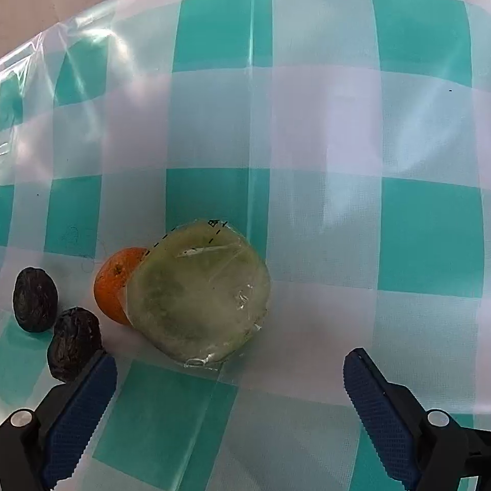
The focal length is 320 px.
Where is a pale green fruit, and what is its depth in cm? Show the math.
Location: (196, 296)
Edges: (156, 345), (247, 241)
Apparent size = √((247 − 156)² + (345 − 241)²) = 138 px
Real size ≈ 5.9 cm
Depth = focal length × real size ÷ apparent size = 320 × 5.9 ÷ 138 = 13.7 cm
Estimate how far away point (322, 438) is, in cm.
11.4
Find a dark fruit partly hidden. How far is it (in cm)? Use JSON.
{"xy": [77, 336], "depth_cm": 13.7}
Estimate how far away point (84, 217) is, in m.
0.198
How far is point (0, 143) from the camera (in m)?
0.226
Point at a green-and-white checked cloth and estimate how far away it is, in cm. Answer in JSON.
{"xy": [422, 152], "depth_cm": 12.9}
